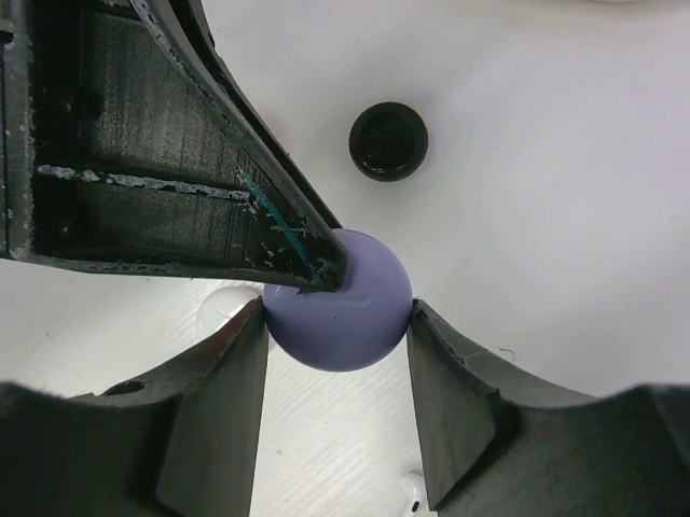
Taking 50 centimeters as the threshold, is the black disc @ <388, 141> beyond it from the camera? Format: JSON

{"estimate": false}

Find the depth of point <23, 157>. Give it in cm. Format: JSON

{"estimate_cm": 9.1}

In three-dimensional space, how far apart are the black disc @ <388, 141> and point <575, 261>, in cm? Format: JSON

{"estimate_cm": 13.2}

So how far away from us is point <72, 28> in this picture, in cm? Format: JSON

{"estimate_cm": 9.2}

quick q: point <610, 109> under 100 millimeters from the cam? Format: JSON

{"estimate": false}

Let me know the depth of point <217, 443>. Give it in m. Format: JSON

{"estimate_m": 0.085}

